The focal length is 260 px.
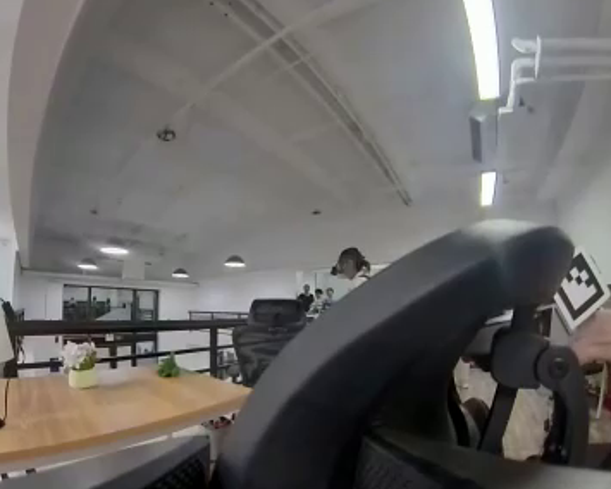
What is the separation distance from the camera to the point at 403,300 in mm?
83

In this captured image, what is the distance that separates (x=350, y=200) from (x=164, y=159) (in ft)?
12.38

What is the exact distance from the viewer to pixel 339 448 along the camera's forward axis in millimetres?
75

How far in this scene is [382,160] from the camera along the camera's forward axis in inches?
158.16

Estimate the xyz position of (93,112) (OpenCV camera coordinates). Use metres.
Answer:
(-2.469, -1.792, 2.548)

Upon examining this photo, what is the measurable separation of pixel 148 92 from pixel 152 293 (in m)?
5.20

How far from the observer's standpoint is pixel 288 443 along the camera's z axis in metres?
0.07

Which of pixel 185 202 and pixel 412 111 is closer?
pixel 412 111

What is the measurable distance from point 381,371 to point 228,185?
5137 mm

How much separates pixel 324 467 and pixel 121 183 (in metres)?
5.34

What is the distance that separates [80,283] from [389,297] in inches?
290.54

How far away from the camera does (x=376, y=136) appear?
11.982 feet

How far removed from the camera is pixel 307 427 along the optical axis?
0.240ft

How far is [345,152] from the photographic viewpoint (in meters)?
4.18

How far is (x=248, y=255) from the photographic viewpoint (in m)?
6.38

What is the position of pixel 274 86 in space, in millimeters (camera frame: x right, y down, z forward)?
(-300, -1796, 2853)

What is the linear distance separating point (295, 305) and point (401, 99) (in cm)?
283.4

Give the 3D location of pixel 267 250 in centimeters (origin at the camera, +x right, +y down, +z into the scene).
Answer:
(-91.3, 13.1, 633.3)

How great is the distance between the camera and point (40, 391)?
1.895ft

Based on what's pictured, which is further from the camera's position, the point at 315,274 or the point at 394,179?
the point at 315,274
